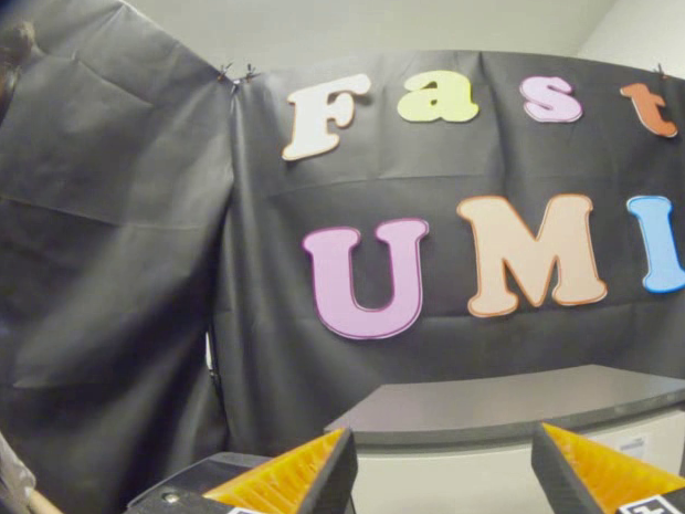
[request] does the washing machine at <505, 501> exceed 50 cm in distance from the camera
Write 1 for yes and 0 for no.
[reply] 0
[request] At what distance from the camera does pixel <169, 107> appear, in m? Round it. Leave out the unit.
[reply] 0.84
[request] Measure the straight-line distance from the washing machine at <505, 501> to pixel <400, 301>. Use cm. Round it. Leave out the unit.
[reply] 56
